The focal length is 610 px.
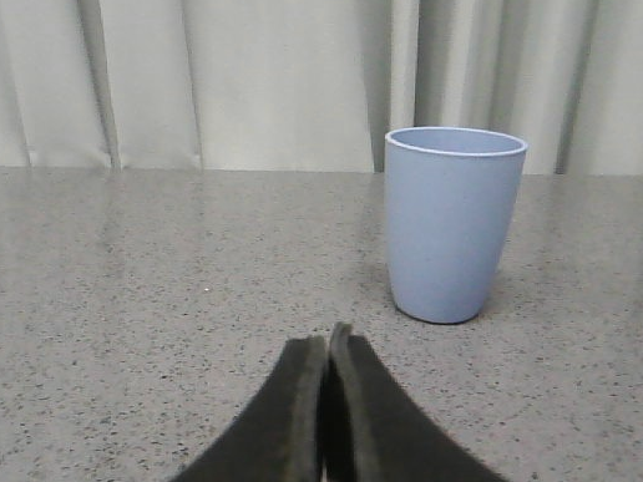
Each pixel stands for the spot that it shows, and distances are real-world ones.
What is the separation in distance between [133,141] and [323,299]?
37.5cm

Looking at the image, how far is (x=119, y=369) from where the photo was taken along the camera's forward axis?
30.8 cm

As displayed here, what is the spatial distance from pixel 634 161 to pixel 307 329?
554mm

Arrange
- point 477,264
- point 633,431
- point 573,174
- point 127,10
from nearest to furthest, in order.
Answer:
1. point 633,431
2. point 477,264
3. point 127,10
4. point 573,174

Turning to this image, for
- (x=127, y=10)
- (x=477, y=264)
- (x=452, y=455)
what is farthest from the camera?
(x=127, y=10)

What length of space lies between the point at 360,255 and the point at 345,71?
0.274 m

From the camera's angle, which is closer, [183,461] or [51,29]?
[183,461]

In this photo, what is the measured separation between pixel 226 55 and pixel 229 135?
8.5cm

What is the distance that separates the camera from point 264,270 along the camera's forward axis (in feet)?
1.400

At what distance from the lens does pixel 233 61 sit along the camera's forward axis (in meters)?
0.656

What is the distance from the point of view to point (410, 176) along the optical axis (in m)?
0.328

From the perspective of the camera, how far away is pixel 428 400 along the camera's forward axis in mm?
292

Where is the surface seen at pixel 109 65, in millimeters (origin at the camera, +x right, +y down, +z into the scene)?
(-218, -181, 632)

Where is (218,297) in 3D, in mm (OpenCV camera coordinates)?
(-65, 35, 387)

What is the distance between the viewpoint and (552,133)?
0.708 meters

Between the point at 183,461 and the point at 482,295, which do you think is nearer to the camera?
the point at 183,461

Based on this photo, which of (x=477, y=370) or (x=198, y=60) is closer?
(x=477, y=370)

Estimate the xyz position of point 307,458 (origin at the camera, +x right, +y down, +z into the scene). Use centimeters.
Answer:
(-0.2, 2.8, 8.0)

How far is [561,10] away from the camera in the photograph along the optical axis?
651mm

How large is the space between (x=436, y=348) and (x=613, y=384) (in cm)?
8.9

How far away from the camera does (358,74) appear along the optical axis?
66.2 centimetres

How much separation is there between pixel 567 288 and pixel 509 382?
0.452 feet

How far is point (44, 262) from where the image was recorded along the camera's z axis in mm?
429
